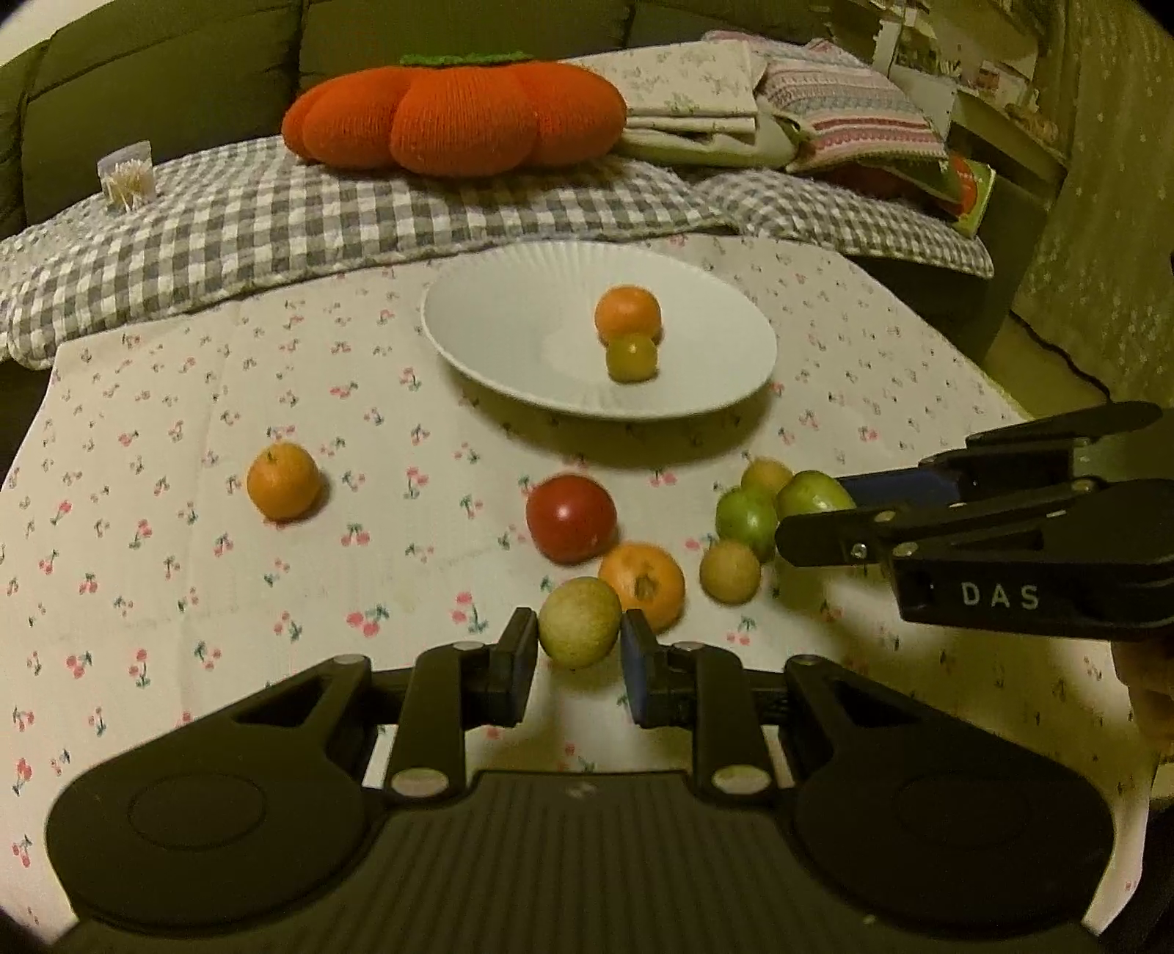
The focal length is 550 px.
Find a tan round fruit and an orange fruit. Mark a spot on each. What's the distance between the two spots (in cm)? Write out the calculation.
Tan round fruit: pixel (731, 574), depth ≈ 21.3 cm
Orange fruit: pixel (283, 481), depth ≈ 21.9 cm
Offset across the image ≈ 19.7 cm
Depth offset = 21.9 - 21.3 = 0.6 cm
Distance = sqrt(offset across the image^2 + depth offset^2) = sqrt(19.7^2 + 0.6^2) = 19.7 cm
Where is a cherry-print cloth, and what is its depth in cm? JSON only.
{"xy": [152, 601], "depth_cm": 18.9}
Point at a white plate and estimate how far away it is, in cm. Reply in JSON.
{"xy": [507, 316], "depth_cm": 33.5}
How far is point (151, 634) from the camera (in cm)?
17.8
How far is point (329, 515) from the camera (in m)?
0.237
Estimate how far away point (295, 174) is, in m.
0.415
